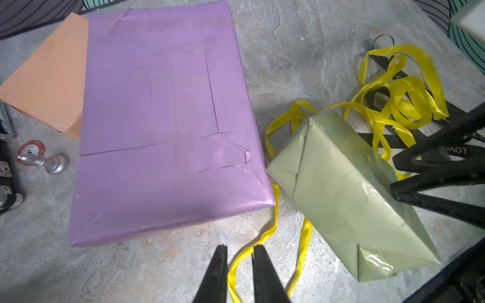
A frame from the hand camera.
[request] Could you estimate how far the poker chip is from the camera (centimetres)? No need to be exact. Digits only.
[reply] 28
[request] What's the left-right separation from the fingertips to the small metal knob (centimetres)? No need to be exact.
[reply] left 28
[request] To point the jaws dead-on at the purple box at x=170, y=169, how much should they move horizontally and vertically in the end effector's frame (centimetres)? No need to be exact.
[reply] left 6; up 1
[request] can u tell if the poker chip is left or right of gripper
[reply] left
